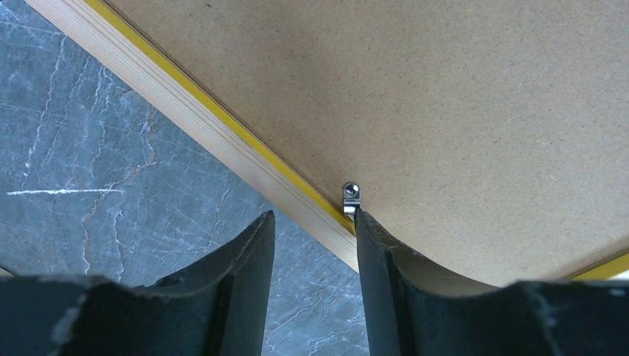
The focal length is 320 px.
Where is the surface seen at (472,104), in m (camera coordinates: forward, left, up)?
(0.136, -0.065, 0.032)

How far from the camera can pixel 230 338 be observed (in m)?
0.073

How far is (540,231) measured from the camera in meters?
0.161

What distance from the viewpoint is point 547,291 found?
0.109 feet

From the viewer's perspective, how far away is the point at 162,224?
0.183 metres

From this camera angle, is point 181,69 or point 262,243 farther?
point 181,69

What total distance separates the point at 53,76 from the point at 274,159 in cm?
10.6

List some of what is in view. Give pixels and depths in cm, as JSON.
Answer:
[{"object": "small metal clip", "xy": [351, 194], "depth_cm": 15.7}]

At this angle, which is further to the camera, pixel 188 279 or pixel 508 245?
pixel 508 245

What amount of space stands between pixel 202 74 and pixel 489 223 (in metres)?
0.154

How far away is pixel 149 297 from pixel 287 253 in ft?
0.489

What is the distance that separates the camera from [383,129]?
0.467 feet

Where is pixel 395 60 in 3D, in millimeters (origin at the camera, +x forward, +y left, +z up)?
(127, -30, 47)

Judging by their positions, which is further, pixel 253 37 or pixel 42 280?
pixel 253 37

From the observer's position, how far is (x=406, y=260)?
0.089 metres

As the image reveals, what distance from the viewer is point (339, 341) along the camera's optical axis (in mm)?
225

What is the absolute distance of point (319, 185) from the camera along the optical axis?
0.158m

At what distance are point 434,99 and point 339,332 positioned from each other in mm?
167
